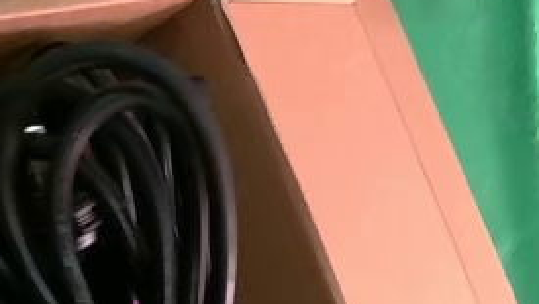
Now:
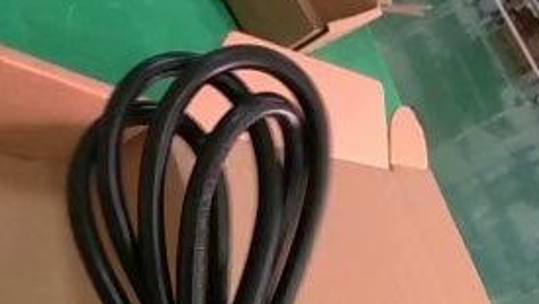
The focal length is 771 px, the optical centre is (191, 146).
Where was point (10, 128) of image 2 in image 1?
out of view
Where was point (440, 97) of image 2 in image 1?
out of view
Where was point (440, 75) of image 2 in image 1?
out of view
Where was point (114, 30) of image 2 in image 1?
out of view
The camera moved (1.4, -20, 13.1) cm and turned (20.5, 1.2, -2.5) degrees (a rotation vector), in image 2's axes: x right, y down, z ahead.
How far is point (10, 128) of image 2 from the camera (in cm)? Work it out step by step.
Same point in image 1: out of view, so can't triangulate
Estimated depth ≈ 29.4 cm
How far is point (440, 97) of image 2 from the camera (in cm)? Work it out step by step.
Same point in image 1: out of view, so can't triangulate
Estimated depth ≈ 349.6 cm
